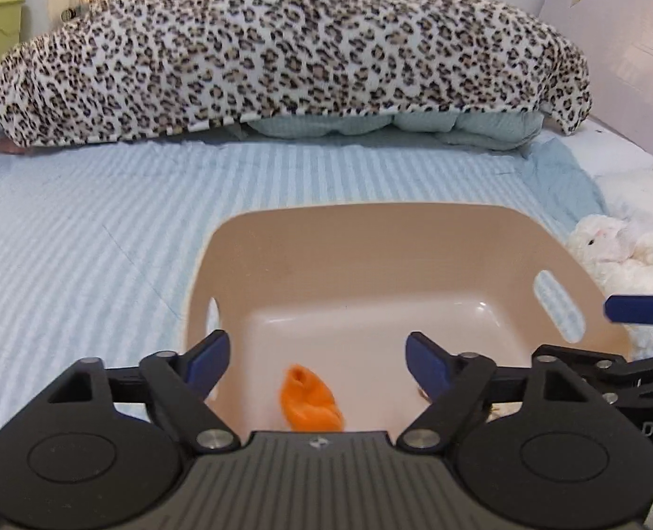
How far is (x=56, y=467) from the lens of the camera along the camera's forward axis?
0.04m

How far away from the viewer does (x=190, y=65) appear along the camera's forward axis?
509mm

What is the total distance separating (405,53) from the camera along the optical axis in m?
0.54

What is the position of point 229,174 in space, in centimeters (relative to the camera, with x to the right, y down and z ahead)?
(-15.3, -14.2, 52.6)

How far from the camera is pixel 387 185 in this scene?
54.3 centimetres

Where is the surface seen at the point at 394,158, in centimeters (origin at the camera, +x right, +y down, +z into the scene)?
(12.4, -19.3, 61.4)

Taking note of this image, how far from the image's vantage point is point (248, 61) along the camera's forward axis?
521 millimetres

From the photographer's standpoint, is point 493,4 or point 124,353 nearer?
point 124,353

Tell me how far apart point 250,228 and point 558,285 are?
289 mm

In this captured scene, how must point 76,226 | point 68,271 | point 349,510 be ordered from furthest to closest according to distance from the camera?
point 76,226 > point 68,271 > point 349,510

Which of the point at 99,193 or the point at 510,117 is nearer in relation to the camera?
the point at 99,193

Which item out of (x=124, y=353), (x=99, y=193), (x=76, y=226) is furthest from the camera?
(x=99, y=193)

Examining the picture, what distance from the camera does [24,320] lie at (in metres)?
0.27

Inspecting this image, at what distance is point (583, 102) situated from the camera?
0.61 m

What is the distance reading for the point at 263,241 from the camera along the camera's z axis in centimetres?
28.4

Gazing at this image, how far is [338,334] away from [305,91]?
1.466 ft

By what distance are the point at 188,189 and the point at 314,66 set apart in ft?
0.98

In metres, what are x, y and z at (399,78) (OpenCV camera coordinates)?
(0.135, -0.338, 0.566)

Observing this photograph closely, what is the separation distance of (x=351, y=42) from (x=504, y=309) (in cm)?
48.8

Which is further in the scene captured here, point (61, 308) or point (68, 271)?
point (68, 271)

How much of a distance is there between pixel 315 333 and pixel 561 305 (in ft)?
0.78

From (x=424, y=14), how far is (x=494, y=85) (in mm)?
196

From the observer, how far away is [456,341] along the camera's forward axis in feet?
1.06
